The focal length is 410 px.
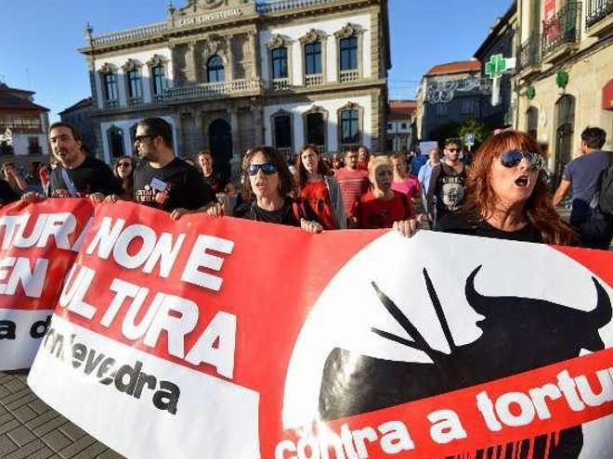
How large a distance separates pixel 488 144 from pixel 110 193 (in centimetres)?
292

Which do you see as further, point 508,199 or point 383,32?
point 383,32

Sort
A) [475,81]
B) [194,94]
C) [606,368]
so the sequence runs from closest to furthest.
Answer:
1. [606,368]
2. [194,94]
3. [475,81]

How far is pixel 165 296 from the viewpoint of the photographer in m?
2.27

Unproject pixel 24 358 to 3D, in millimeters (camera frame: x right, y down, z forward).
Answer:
(-2080, 953, 2815)

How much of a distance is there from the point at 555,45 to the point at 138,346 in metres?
14.0

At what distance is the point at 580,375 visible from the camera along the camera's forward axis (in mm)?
1637

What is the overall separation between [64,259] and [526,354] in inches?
116

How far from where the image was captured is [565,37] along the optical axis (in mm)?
11571

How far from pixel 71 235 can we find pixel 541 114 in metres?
15.3

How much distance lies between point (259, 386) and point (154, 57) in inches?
1317

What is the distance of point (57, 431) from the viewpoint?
8.46ft

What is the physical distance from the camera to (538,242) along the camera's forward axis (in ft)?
6.45

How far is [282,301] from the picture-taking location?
204 cm

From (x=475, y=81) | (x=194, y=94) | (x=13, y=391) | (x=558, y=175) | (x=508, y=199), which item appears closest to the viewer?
(x=508, y=199)

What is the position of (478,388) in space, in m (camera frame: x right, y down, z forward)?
(0.67, 0.62, 1.67)

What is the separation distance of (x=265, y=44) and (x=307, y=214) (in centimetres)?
2874

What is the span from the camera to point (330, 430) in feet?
5.71

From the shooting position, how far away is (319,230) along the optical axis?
7.08 feet

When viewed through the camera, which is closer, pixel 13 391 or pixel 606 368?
pixel 606 368

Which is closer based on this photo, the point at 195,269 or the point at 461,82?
the point at 195,269

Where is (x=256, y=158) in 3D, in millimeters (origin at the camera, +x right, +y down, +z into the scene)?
(-341, -481, 2718)

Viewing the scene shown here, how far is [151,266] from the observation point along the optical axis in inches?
95.2
